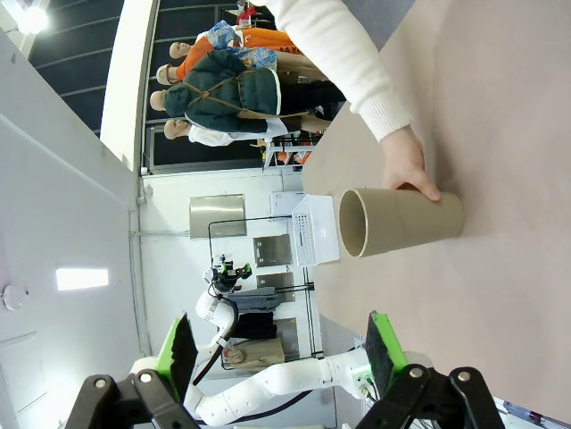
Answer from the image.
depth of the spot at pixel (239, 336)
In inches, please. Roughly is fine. 156 inches.
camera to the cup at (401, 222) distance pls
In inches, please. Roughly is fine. 15 inches.
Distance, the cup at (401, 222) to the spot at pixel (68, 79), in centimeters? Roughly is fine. 505 centimeters.
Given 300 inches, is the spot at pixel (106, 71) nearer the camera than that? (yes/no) Yes.
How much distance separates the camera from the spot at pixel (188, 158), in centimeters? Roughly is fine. 427 centimeters.
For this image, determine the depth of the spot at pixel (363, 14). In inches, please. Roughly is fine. 87 inches.
